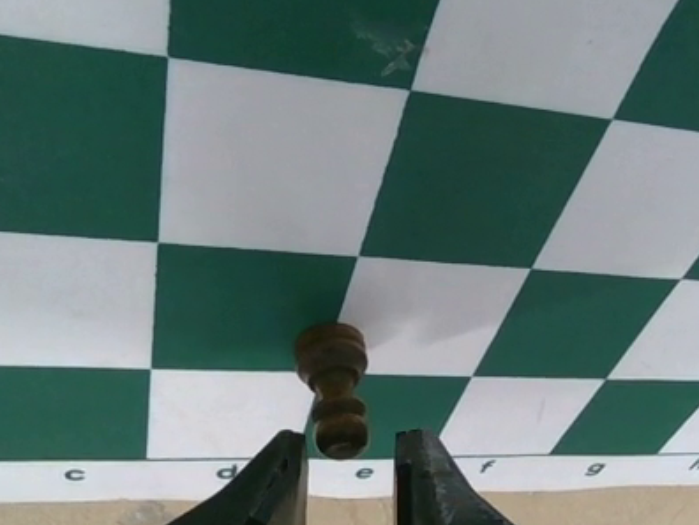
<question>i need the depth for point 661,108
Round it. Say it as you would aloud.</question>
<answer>Thirteen centimetres</answer>
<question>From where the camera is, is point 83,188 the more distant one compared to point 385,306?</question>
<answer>No</answer>
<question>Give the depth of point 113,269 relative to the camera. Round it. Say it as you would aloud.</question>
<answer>Fourteen centimetres</answer>
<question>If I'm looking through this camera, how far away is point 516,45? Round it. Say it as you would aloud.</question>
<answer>Twelve centimetres</answer>
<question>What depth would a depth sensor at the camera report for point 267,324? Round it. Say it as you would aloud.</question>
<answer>Sixteen centimetres</answer>
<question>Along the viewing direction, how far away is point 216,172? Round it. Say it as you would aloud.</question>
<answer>Thirteen centimetres</answer>
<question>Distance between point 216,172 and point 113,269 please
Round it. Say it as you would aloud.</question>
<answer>Three centimetres</answer>
